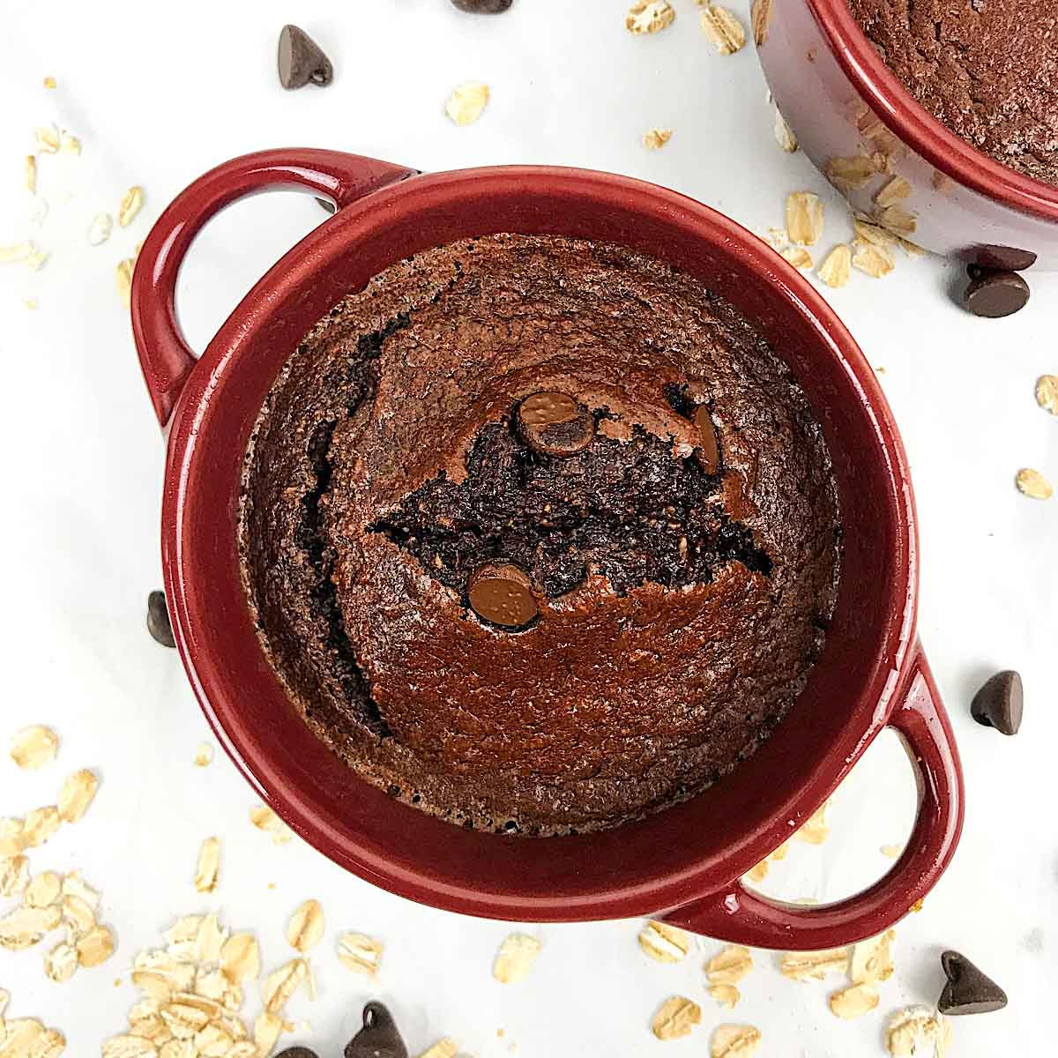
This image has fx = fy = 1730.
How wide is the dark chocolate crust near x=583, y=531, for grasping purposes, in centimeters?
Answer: about 8.3 cm
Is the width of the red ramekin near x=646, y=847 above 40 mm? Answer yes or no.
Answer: yes
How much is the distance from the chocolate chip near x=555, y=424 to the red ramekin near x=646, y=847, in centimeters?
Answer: about 6.0 cm
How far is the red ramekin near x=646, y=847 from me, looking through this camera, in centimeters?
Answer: about 23.8 cm
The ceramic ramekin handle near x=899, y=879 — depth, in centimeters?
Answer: about 23.3 cm
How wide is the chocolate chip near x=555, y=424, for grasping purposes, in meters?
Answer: about 0.011 m
